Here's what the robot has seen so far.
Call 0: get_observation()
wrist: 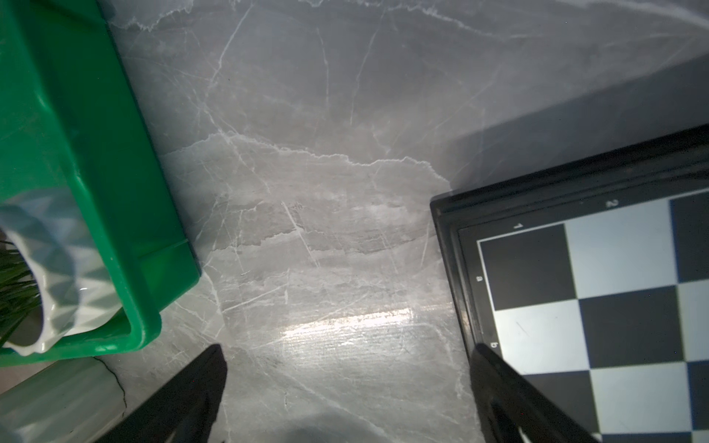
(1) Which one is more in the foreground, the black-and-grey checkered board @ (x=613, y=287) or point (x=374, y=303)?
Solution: The closer one is the black-and-grey checkered board @ (x=613, y=287).
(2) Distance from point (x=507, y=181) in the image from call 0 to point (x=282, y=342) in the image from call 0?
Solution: Best guess: 0.199 m.
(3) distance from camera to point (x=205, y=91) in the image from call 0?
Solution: Approximately 0.175 m.
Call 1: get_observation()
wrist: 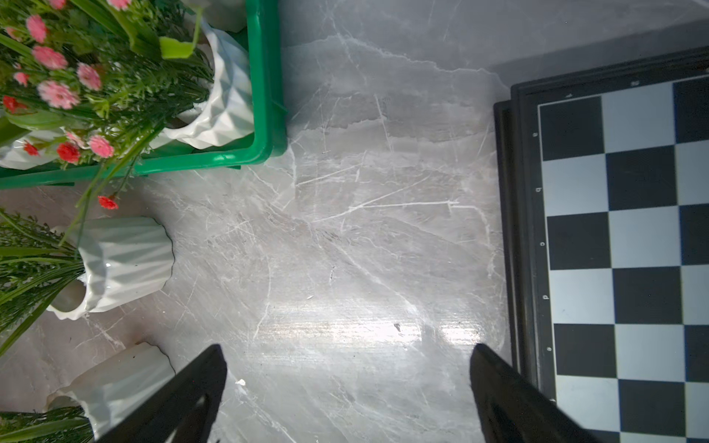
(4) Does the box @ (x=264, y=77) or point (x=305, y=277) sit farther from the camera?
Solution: My answer is point (x=305, y=277).
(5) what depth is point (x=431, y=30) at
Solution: Somewhere near 0.216 m.
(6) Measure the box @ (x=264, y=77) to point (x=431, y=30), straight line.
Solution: Approximately 0.149 m.
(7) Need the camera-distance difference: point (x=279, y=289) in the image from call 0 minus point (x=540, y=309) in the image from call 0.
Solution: About 0.078 m further away.
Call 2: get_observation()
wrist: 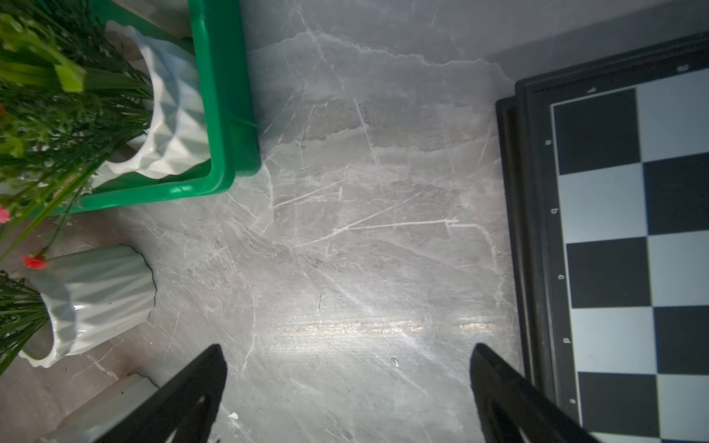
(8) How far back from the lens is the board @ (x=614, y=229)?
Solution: Approximately 0.132 m.
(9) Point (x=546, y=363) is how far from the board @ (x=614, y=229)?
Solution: Close to 0.081 m.
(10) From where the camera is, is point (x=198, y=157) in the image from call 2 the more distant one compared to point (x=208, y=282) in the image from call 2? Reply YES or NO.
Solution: NO.
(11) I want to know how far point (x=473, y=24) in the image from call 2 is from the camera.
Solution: Point (x=473, y=24) in the image from call 2 sits about 0.170 m away.
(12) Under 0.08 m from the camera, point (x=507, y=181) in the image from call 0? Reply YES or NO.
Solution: NO.
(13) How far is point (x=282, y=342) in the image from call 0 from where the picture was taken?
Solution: About 0.208 m from the camera.
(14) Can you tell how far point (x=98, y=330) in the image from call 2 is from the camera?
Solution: Roughly 0.236 m.
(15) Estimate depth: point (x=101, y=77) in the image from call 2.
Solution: About 0.131 m from the camera.
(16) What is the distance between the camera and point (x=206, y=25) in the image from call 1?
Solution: 0.176 m.
